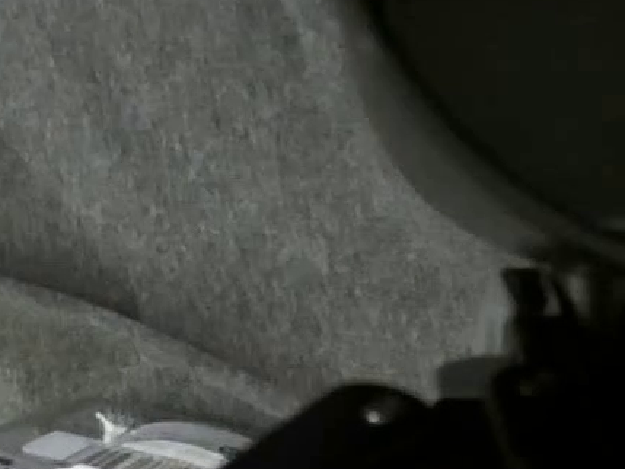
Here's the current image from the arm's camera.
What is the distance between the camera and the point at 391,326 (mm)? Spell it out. Two hundred ninety-eight millimetres
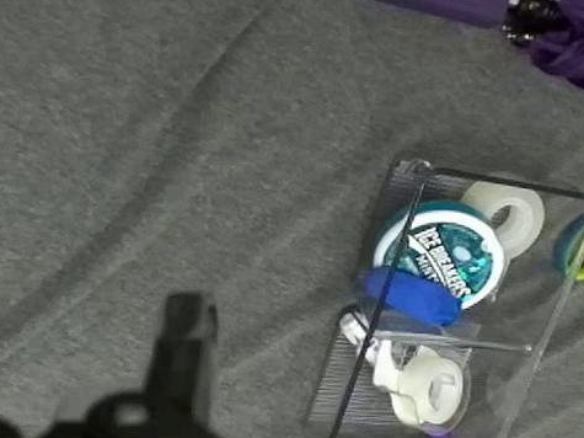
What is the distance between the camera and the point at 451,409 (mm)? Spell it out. Six hundred thirty-two millimetres
